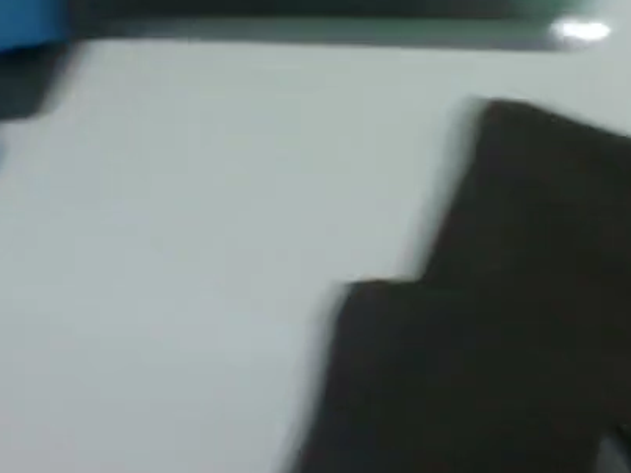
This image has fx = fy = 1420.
I'd like the distance from the camera to the point at 609,14.
[A] 12 inches
[B] 18 inches
Answer: [B]
How far from the camera would you say the point at 121,207 is?
[A] 13 inches
[B] 22 inches
Answer: [B]
Estimate the camera's range to the point at 265,371.
[A] 168 inches
[B] 40 inches
[C] 82 inches
[D] 19 inches
Answer: [D]
From the camera, how far is the point at 251,160?
[A] 32 inches
[B] 21 inches
Answer: [B]
What is the direct line distance between the point at 536,221 and the point at 265,371?
[A] 4 inches
[B] 7 inches
Answer: [A]
